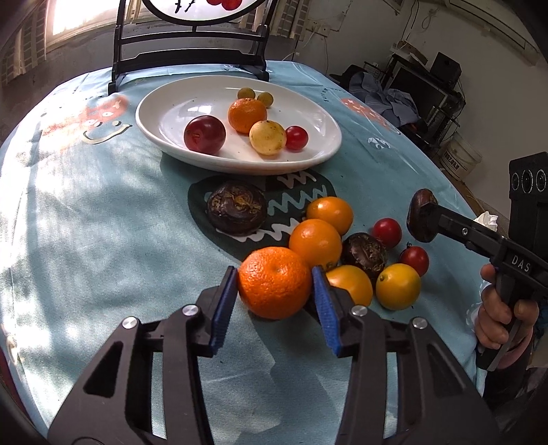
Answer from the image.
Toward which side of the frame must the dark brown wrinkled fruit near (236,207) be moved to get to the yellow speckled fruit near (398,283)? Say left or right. right
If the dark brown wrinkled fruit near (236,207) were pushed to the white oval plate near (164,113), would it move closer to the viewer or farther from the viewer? farther
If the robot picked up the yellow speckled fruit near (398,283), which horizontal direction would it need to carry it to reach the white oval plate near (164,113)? left
